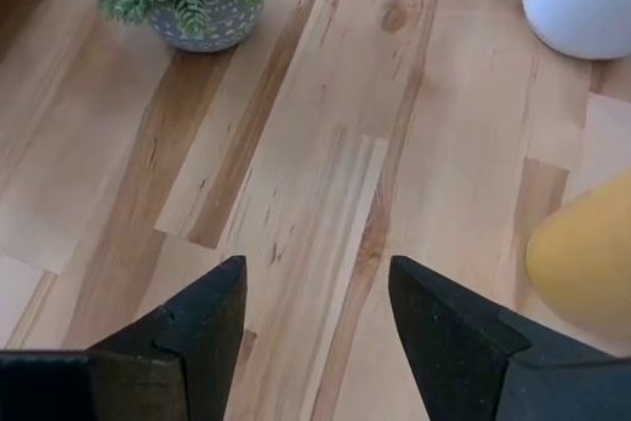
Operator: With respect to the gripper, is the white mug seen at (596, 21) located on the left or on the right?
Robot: right
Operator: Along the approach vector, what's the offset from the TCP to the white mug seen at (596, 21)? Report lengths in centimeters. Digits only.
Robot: 20.0
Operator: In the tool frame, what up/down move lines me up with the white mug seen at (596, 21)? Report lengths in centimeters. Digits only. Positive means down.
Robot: -8.4
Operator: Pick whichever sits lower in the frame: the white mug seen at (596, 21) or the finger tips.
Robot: the finger tips
